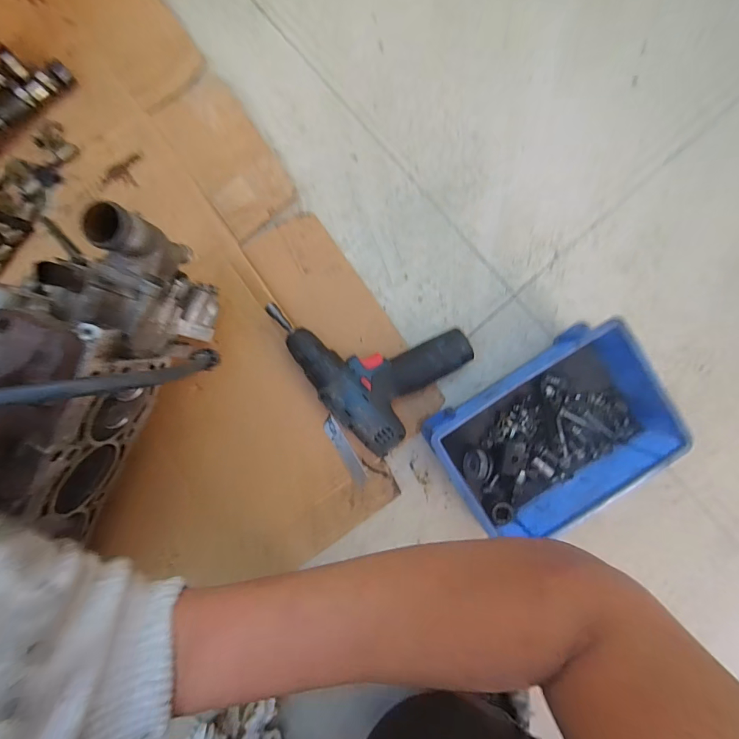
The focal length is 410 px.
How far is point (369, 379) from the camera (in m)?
0.469
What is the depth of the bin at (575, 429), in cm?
47.4
